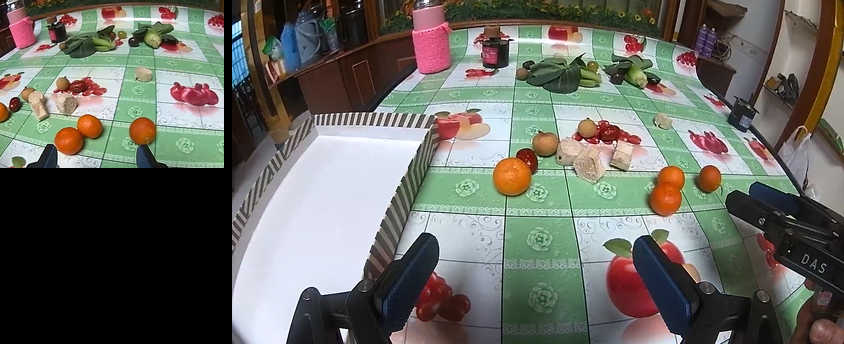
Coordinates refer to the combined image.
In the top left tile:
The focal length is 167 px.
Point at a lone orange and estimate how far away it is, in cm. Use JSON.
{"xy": [142, 130], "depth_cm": 17.3}
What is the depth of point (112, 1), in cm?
112.2
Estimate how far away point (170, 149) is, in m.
0.176
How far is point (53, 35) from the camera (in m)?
0.487
